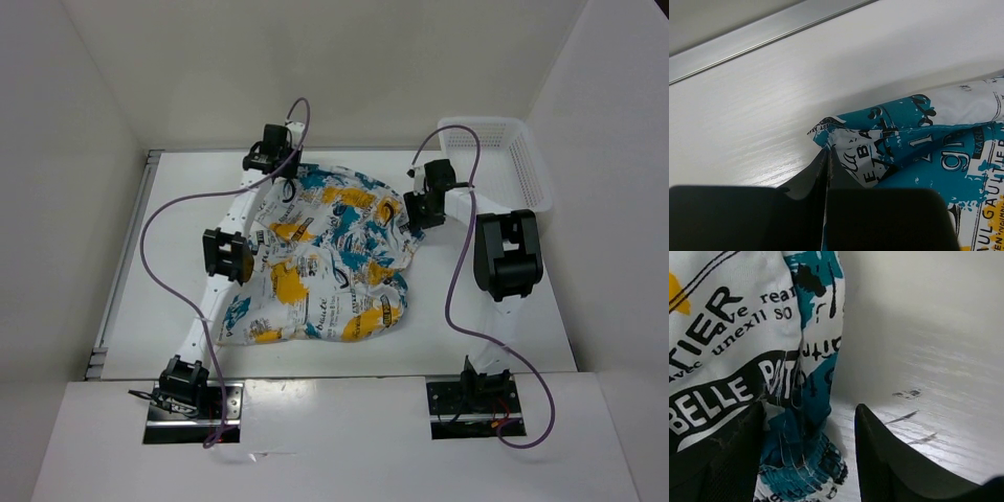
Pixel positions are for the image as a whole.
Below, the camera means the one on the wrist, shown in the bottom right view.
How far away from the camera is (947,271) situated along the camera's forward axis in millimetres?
138

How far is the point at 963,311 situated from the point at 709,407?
3.95 inches

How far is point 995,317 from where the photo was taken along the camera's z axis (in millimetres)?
144

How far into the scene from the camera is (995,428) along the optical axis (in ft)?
0.53

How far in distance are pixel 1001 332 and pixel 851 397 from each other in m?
0.06

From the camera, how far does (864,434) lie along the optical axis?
11.9cm

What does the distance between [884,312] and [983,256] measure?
4.0 centimetres

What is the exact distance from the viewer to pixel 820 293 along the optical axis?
11.7 centimetres

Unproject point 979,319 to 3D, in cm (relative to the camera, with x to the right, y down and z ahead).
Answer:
(5.4, -2.2, 14.5)

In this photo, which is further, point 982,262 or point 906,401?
point 906,401

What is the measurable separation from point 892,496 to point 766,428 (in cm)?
7.4

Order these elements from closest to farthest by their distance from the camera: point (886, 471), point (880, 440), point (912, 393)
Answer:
point (886, 471) → point (880, 440) → point (912, 393)

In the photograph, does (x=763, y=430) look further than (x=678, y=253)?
Yes

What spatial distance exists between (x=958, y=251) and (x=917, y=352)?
0.131ft

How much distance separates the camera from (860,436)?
0.13 metres

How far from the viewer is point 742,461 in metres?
0.11

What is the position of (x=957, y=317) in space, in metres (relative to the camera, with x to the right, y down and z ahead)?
(0.046, -0.023, 0.145)

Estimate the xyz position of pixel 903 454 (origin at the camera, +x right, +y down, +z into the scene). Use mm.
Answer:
(16, 19, 95)

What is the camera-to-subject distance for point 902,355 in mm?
151

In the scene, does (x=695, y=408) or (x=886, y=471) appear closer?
(x=886, y=471)

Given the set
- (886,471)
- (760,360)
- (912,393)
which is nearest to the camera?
(886,471)

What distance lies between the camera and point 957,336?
148 mm

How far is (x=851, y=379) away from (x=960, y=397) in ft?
0.15
